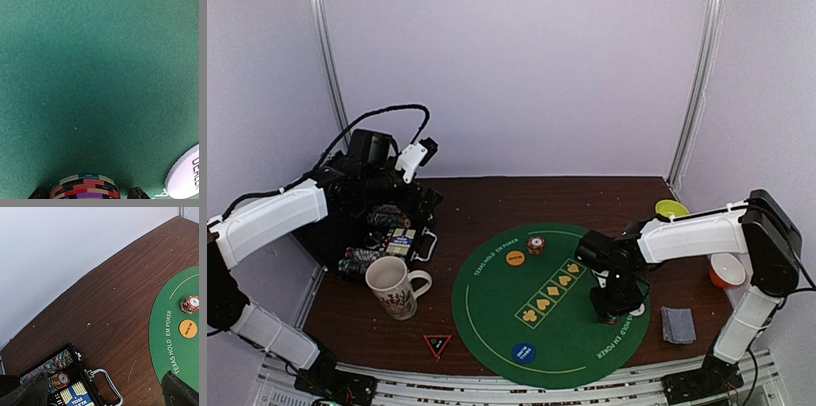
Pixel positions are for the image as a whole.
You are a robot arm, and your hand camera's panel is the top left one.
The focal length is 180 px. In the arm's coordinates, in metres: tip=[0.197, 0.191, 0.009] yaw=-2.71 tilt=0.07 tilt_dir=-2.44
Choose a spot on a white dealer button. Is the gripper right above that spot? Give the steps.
White dealer button: at (195, 168)
Where the gripper would land: (87, 195)
Error right in the picture ≈ 0.065 m
Error up in the picture ≈ 0.012 m
Picture right, in the arm's axes = (cos(yaw), sin(yaw)) = (cos(-2.71), sin(-2.71)) = (-0.908, -0.418)
Picture up, in the arm's axes = (-sin(yaw), cos(yaw)) = (0.418, -0.908)
Move = error right × picture right + error up × picture up = 0.065 × (-0.908, -0.418) + 0.012 × (0.418, -0.908) = (-0.054, -0.038) m
Target = tip + move = (0.197, 0.191) + (-0.054, -0.038) = (0.143, 0.153) m
Distance to move = √((-0.054)² + (-0.038)²) = 0.066 m
Lined up (within 0.02 m)? 0.066 ≥ 0.02, so no
